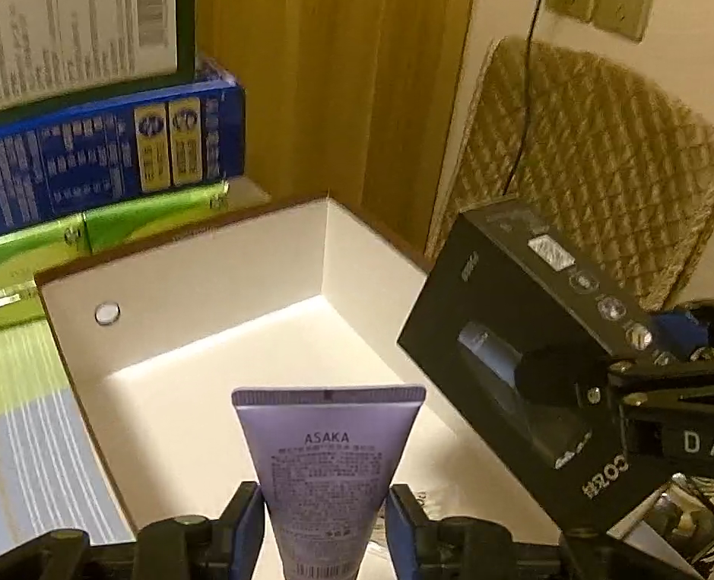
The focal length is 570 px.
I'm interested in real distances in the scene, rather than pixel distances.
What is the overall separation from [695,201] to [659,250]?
0.089 metres

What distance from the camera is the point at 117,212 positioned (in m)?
0.452

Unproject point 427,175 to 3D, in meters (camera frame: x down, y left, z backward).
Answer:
(-0.219, -0.134, -1.057)

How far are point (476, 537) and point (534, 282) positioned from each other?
124 millimetres

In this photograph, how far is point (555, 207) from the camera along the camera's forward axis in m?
0.821

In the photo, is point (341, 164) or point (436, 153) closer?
point (341, 164)

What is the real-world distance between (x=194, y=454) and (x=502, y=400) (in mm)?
250

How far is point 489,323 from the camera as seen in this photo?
0.215 m

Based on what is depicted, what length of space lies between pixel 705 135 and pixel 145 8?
64.7 centimetres

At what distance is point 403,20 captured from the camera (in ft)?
2.655

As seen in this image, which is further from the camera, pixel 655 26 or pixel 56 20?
pixel 655 26

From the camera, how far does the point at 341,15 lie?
0.732 meters

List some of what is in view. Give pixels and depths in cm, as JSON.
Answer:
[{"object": "white box", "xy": [186, 286], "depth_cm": 42.8}]

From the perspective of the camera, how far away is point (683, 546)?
0.604 metres

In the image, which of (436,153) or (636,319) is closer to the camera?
(636,319)

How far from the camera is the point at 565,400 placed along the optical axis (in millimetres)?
192

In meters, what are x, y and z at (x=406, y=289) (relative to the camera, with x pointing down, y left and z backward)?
(-0.001, -0.037, -0.421)

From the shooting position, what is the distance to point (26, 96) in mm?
362
